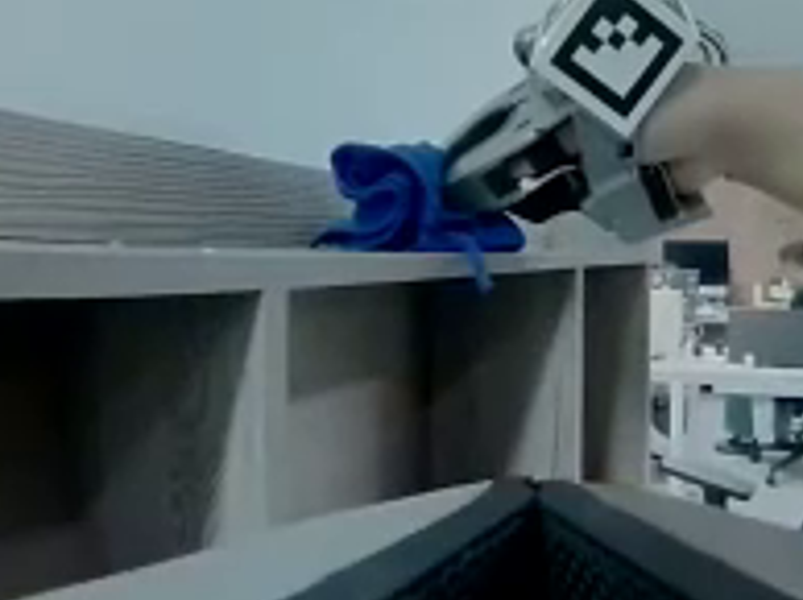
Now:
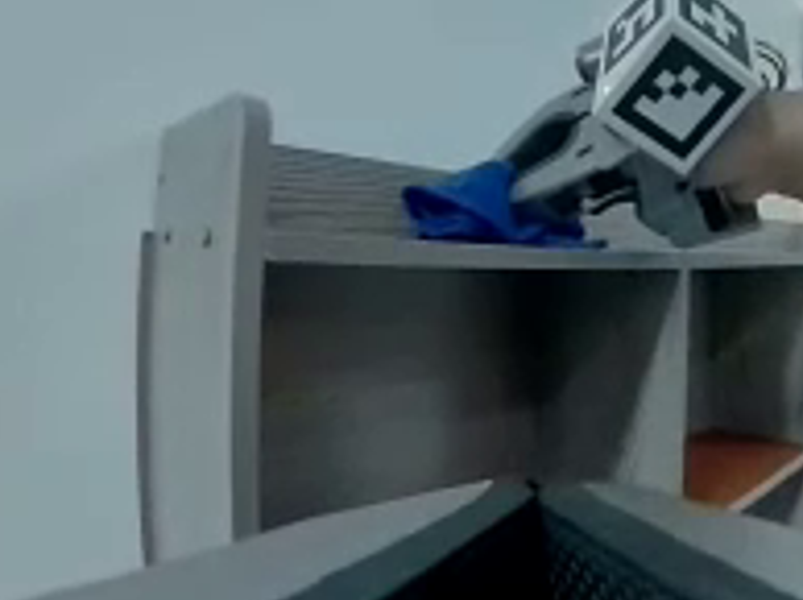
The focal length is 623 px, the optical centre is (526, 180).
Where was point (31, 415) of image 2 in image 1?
out of view
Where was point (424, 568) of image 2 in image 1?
on the gripper
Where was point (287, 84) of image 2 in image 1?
out of view
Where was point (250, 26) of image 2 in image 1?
out of view
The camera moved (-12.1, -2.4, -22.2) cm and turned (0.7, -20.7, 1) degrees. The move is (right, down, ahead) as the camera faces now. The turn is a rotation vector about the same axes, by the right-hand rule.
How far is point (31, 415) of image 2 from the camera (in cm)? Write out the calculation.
Match in image 1: out of view, so can't triangulate
Depth ≈ 25.2 cm
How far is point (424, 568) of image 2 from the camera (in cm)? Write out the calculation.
Match in image 1: it moves with the camera, so can't triangulate
Depth ≈ 7.8 cm
